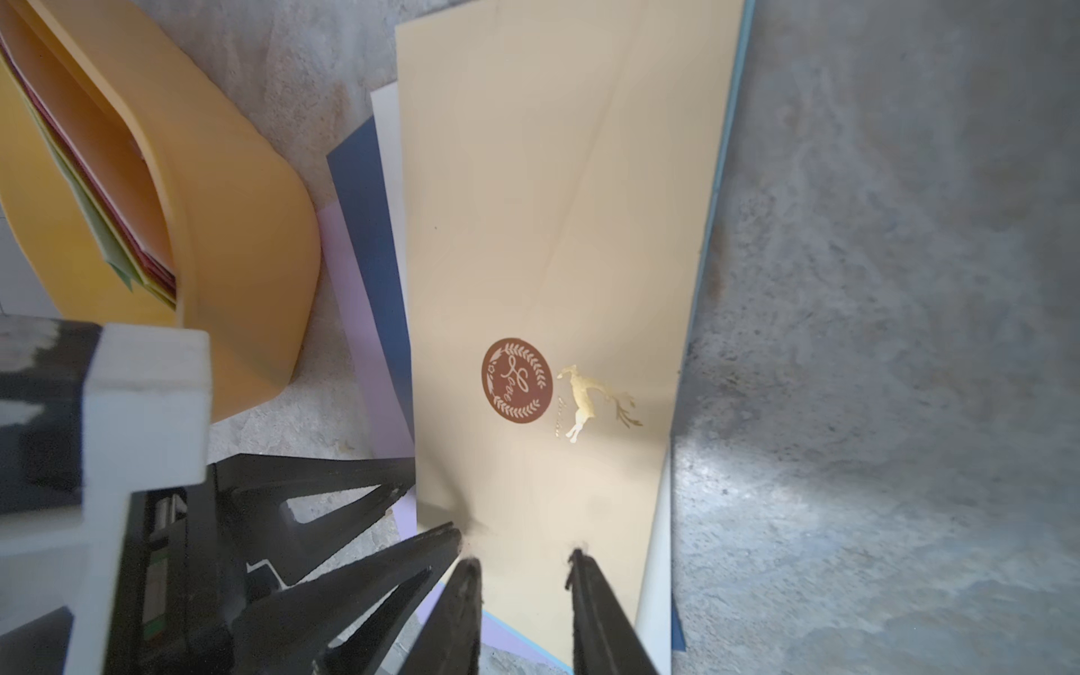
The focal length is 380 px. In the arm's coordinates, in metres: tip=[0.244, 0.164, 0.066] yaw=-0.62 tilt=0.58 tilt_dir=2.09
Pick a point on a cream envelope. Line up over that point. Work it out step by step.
Cream envelope: pixel (564, 104)
Where the gripper would land: (601, 471)
Error right in the picture ≈ -0.015 m
Error up in the picture ≈ 0.115 m
Picture right, in the arm's axes = (cos(yaw), sin(yaw)) = (cos(-0.62), sin(-0.62)) = (0.814, -0.581)
Picture up, in the arm's axes = (-sin(yaw), cos(yaw)) = (0.581, 0.814)
Move = error right × picture right + error up × picture up = -0.015 × (0.814, -0.581) + 0.115 × (0.581, 0.814) = (0.055, 0.102) m
New position = tip + move = (0.244, 0.164) + (0.055, 0.102) = (0.299, 0.266) m
Distance to move = √(0.055² + 0.102²) = 0.116 m
Lined up before the move (within 0.02 m)? 0.116 ≥ 0.02, so no
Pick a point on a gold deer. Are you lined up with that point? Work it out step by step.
Gold deer: pixel (583, 383)
Where the gripper would land: (601, 471)
Error right in the picture ≈ -0.007 m
Error up in the picture ≈ 0.032 m
Picture right, in the arm's axes = (cos(yaw), sin(yaw)) = (cos(-0.62), sin(-0.62)) = (0.814, -0.581)
Picture up, in the arm's axes = (-sin(yaw), cos(yaw)) = (0.581, 0.814)
Move = error right × picture right + error up × picture up = -0.007 × (0.814, -0.581) + 0.032 × (0.581, 0.814) = (0.013, 0.030) m
New position = tip + move = (0.244, 0.164) + (0.013, 0.030) = (0.257, 0.194) m
Distance to move = √(0.013² + 0.030²) = 0.033 m
Lined up (within 0.02 m)? 0.033 ≥ 0.02, so no
